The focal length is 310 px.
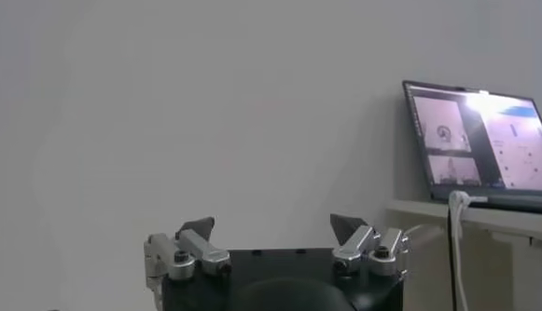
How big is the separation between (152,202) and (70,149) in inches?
6.46

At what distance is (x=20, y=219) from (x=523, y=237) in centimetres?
79.5

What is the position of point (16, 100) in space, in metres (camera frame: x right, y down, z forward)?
(-0.420, -0.091, 0.493)

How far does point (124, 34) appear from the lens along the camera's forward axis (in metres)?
0.554

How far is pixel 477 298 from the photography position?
2.178 feet

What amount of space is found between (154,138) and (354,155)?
0.426 metres

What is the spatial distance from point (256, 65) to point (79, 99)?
334 mm

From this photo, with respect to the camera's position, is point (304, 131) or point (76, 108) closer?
point (76, 108)

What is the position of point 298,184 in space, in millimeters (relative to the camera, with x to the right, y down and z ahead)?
(58, 62, 649)

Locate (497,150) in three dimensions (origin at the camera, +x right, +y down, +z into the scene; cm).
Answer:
(49.9, -1.1, 68.0)

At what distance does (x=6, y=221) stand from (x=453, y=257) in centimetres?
69.0

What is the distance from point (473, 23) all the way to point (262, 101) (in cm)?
66.6

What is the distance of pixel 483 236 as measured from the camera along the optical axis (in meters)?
0.630

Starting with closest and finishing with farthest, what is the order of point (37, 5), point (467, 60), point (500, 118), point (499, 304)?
point (37, 5) < point (499, 304) < point (500, 118) < point (467, 60)

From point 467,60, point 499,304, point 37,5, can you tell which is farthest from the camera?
point 467,60

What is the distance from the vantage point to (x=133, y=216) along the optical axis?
1.776ft

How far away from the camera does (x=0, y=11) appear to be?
1.615 ft

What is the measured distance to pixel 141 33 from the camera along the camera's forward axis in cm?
56.4

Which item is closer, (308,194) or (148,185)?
(148,185)

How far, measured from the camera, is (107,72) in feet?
1.774

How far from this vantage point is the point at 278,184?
634mm

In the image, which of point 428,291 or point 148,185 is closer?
point 148,185

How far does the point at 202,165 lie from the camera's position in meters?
0.586
